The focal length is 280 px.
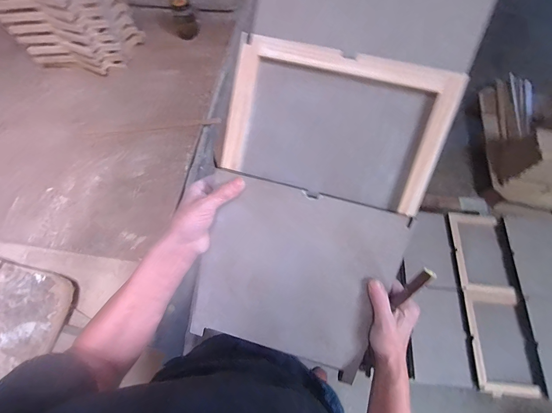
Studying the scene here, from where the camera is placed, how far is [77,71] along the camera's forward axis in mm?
966

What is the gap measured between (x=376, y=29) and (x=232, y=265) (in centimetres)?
37.8

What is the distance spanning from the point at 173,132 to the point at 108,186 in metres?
0.249

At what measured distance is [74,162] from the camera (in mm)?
842

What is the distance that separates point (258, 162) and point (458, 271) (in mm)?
864

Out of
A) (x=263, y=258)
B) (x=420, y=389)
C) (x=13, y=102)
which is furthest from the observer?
(x=420, y=389)

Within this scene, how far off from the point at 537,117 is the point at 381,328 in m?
1.888

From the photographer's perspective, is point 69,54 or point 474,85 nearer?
point 69,54

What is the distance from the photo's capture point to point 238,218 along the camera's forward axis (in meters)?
0.403

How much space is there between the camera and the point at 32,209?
31.25 inches

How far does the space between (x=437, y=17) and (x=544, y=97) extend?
222.6cm

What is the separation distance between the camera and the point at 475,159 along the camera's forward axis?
5.434ft

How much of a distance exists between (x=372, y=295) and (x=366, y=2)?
0.383m

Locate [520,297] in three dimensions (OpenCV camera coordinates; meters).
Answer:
(0.762, 0.285, 0.881)

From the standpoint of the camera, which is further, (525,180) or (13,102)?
(525,180)

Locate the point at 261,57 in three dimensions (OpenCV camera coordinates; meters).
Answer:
(-0.018, -0.185, 0.350)

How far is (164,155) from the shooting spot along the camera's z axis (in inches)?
33.72

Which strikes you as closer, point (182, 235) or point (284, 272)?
point (182, 235)

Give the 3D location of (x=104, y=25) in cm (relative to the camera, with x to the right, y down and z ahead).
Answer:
(-54.3, -57.4, 89.5)

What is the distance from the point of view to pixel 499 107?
1.704 m

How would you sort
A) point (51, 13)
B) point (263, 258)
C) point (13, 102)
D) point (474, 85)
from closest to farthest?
1. point (263, 258)
2. point (51, 13)
3. point (13, 102)
4. point (474, 85)

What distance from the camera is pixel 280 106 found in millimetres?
372

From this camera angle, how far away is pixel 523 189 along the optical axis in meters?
1.420
